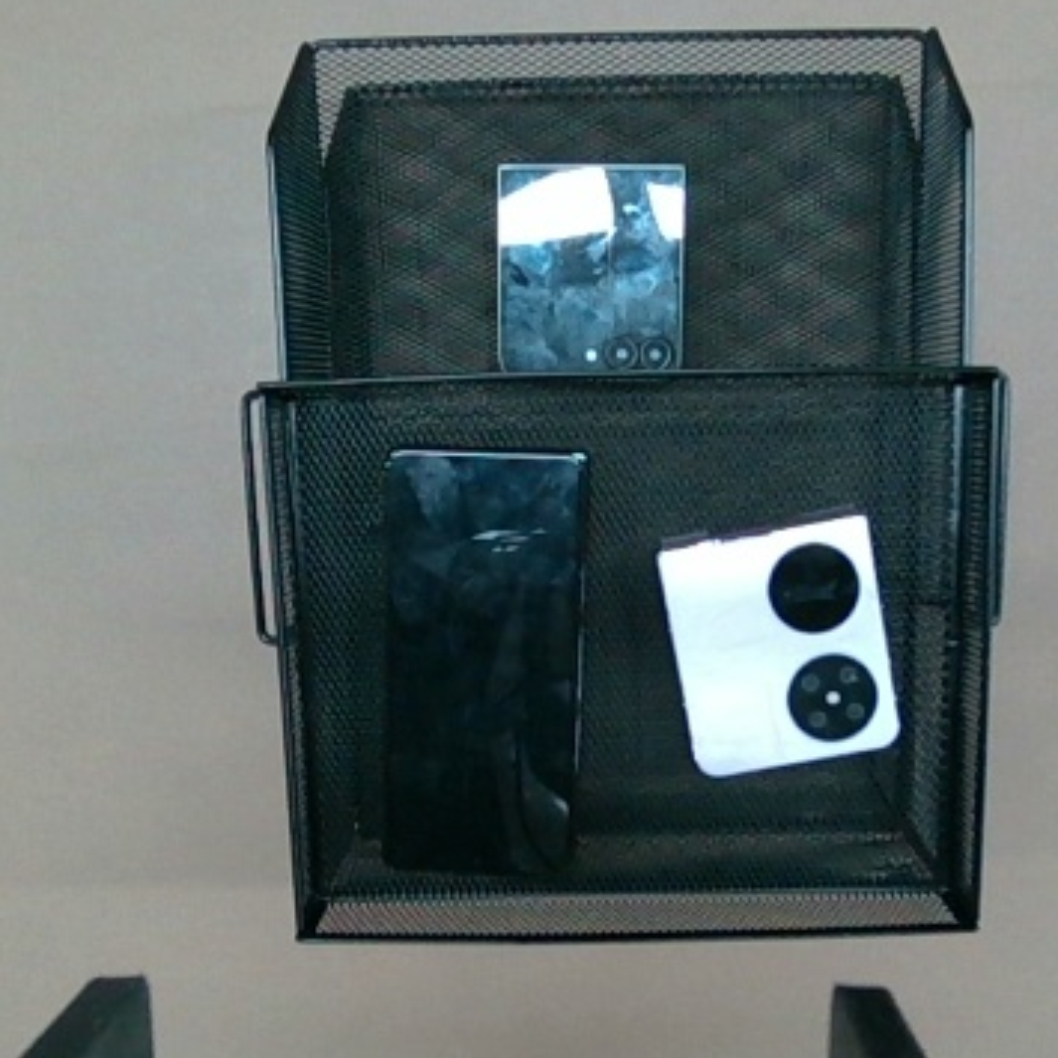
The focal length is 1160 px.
Query: In an unmirrored copy of the camera image, which side of the lilac-white phone at pixel [782, 645] would the long black phone at pixel [484, 657] appear on: left or right?
Result: left
Query: To bring the long black phone at pixel [484, 657] into the middle of the view after focusing on the lilac-white phone at pixel [782, 645], should I tell the operator to pan left or right?
Result: left
Query: Treated as a south-up map, would the lilac-white phone at pixel [782, 645] lie to the south of the squarish black phone at pixel [591, 269]?
Result: no
